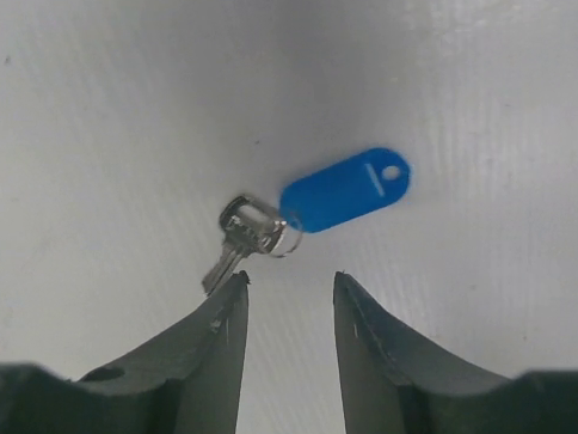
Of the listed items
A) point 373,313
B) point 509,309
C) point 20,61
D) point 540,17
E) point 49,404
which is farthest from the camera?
point 509,309

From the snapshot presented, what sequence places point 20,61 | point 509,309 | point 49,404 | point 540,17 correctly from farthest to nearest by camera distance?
point 509,309 > point 20,61 > point 540,17 > point 49,404

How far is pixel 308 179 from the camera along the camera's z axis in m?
0.166

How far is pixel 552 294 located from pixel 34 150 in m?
0.206

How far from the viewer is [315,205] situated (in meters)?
0.169

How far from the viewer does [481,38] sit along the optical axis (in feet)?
0.451

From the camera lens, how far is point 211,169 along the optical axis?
0.170m

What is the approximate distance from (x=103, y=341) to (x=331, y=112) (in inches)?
6.18

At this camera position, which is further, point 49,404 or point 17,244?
point 17,244

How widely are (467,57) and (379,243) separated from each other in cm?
7.1

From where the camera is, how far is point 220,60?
0.495ft

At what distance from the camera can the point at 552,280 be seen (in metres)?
0.175

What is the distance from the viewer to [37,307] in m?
0.219

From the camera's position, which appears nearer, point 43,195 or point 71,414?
point 71,414

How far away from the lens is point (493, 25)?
13.5cm

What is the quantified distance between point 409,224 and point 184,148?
86 mm

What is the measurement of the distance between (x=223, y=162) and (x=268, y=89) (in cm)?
3.1

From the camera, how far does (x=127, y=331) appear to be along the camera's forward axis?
0.718 ft

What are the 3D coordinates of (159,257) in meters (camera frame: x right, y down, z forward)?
(-0.054, 0.017, 0.194)

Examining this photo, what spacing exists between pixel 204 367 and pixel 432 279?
0.124 metres

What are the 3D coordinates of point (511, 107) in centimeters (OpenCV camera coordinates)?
(7.0, -3.5, 14.6)

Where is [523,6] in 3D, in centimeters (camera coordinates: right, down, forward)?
(6.7, -6.0, 13.2)

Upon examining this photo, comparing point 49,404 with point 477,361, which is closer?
point 49,404
